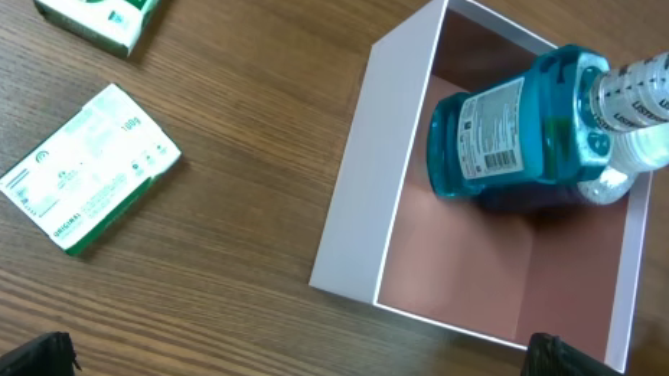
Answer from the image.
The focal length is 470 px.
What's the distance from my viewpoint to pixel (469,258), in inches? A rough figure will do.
Roughly 15 inches from the viewpoint.

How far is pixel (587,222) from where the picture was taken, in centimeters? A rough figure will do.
It's roughly 37 centimeters from the lens.

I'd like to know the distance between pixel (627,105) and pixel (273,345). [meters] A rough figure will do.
roughly 0.24 meters

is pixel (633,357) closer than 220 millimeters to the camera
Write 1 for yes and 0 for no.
0

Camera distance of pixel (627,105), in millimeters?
I'd say 228 millimeters.

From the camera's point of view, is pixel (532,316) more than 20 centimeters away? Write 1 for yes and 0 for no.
1

